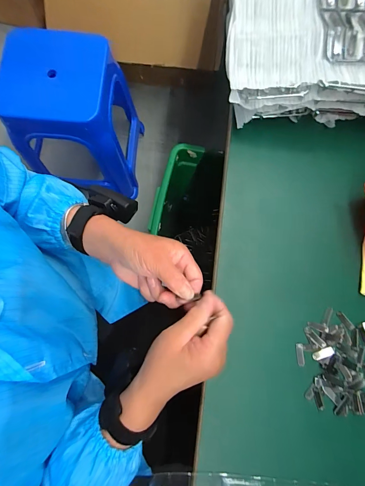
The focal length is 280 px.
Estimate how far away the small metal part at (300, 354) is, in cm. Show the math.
Edges: (299, 343), (300, 366)
Actual span ≈ 3.0 cm
Apparent span = √((300 − 299)² + (366 − 343)²) = 23 px
Distance from the camera = focal length × actual span ÷ apparent span = 280 × 3.0 ÷ 23 = 36.5 cm
